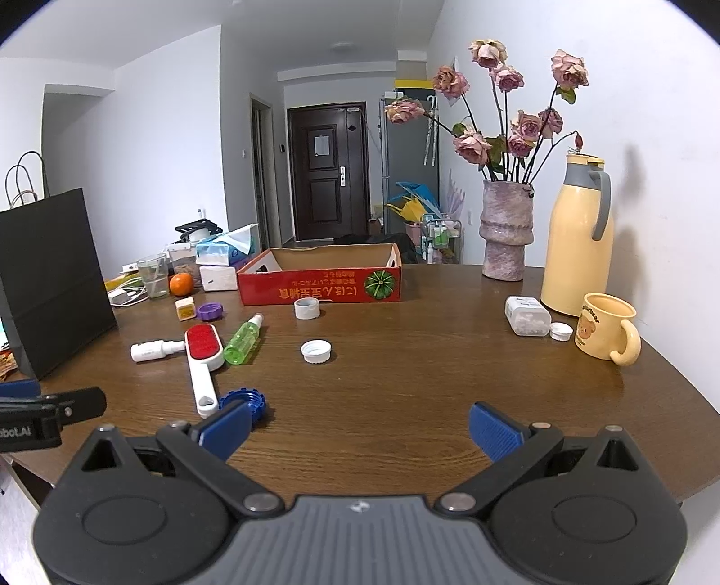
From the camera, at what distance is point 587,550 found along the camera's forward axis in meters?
0.036

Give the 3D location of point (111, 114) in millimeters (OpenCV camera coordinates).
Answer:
(-2677, -2256, 2280)

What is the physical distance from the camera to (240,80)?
2676 mm

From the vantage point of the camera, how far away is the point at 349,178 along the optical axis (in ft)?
15.325

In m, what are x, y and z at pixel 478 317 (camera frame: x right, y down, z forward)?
(0.210, -0.013, 0.578)

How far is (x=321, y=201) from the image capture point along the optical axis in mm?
4835

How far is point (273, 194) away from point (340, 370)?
163.13 inches

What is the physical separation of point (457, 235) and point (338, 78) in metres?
3.592

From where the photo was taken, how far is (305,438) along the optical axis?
1.081 feet

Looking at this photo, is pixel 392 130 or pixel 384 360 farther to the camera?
pixel 392 130

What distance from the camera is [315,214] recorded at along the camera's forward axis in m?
4.925

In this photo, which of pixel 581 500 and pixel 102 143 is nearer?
pixel 581 500

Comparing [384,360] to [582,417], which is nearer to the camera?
[582,417]

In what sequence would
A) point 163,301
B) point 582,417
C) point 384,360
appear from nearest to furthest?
point 582,417, point 384,360, point 163,301

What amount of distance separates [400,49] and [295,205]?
280.3cm

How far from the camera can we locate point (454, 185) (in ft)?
7.801

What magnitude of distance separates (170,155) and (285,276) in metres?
2.963

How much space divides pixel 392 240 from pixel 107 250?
129.19 inches

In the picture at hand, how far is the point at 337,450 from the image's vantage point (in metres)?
0.313

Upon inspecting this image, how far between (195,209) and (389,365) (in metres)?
3.059

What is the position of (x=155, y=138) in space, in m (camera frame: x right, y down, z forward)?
(-2.023, -1.832, 2.448)

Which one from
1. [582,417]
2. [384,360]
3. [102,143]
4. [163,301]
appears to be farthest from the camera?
[102,143]

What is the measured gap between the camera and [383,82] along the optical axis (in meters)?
3.940
